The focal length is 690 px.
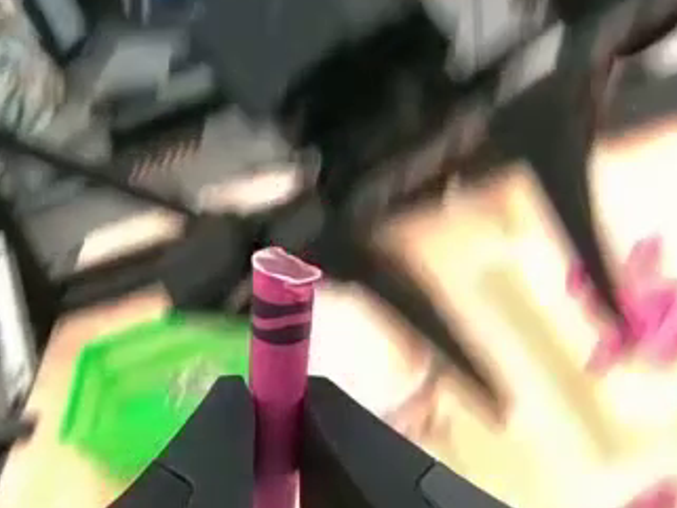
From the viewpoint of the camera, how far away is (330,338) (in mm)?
532

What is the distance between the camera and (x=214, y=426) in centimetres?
8.3

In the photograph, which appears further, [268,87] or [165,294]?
[165,294]

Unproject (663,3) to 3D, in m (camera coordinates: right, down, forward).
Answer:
(0.088, -0.069, 0.210)

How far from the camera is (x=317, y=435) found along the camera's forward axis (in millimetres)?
88

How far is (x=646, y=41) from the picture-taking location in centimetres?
23.0

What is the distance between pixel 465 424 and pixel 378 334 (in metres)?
0.113

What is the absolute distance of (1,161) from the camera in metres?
0.600

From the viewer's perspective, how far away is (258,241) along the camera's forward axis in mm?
225

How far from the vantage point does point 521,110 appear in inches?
7.75

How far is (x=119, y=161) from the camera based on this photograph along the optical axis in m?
1.028

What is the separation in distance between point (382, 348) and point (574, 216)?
1.046 ft

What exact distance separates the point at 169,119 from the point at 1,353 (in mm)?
481

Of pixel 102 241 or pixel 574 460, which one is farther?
pixel 102 241

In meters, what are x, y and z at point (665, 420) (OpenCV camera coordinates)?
(0.172, 0.090, 0.398)

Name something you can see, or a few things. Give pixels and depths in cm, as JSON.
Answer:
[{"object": "pink crayon", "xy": [273, 428], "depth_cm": 9.5}]

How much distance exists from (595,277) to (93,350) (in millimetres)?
408

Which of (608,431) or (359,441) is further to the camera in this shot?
(608,431)
